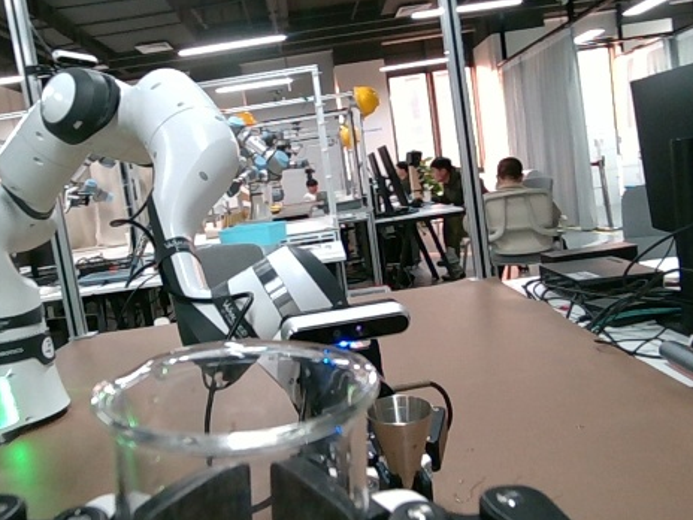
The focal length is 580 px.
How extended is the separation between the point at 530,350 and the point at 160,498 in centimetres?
99.5

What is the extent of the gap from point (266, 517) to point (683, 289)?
3.637 ft

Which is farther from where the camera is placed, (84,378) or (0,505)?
(84,378)

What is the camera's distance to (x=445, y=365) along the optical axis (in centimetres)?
100.1

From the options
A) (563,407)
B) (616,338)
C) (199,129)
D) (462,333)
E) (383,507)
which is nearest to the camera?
(383,507)

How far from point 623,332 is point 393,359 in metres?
0.420

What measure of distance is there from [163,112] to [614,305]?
86.1cm

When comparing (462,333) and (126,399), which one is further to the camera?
(462,333)

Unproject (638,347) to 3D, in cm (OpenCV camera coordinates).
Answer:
(47.5, 14.2, 97.9)

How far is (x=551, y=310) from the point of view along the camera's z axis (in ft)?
4.076

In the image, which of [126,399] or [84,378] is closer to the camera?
[126,399]

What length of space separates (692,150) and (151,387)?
3.574 ft

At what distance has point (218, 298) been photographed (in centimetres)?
59.0

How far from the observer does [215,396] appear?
4.98 inches

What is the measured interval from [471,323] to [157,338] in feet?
2.546

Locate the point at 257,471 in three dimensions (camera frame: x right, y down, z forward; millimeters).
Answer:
(-14, 34, 93)

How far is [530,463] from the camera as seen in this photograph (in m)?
0.654

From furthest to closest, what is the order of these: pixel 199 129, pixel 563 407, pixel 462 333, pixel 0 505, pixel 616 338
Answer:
pixel 462 333 → pixel 616 338 → pixel 563 407 → pixel 199 129 → pixel 0 505

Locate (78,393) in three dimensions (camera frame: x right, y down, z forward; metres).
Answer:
(-0.519, 0.259, 1.085)

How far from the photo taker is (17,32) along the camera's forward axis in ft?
4.886

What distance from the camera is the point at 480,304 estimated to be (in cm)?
137.9

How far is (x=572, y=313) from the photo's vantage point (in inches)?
49.00

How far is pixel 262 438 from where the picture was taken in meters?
0.093
